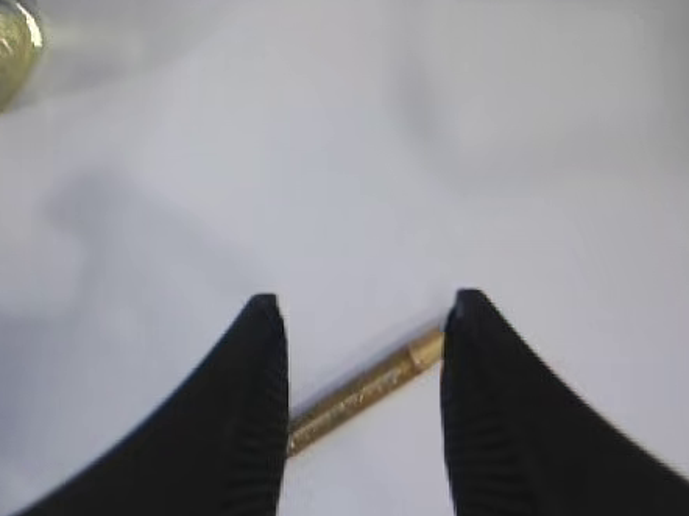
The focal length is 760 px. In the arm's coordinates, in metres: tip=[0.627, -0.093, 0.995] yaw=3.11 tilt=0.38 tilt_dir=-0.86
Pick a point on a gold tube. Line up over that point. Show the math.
Gold tube: at (412, 360)
Going straight down, the gripper lands at: (478, 142)
Gap right in the picture ≈ -0.024 m
Gap up in the picture ≈ -0.089 m
Picture right, in the arm's axes = (cos(yaw), sin(yaw)) = (cos(3.11), sin(3.11)) = (-1.000, 0.032)
Picture up, in the arm's axes = (-sin(yaw), cos(yaw)) = (-0.032, -1.000)
Move = gap right · picture right + gap up · picture up = -0.024 · (-1.000, 0.032) + (-0.089) · (-0.032, -1.000) = (0.027, 0.088) m
Goal = tip + move = (0.627, -0.093) + (0.027, 0.088) = (0.654, -0.005) m
Distance to move = √(0.027² + 0.088²) = 0.092 m
Already lined up (within 0.02 m)? 0.092 ≥ 0.02, so no
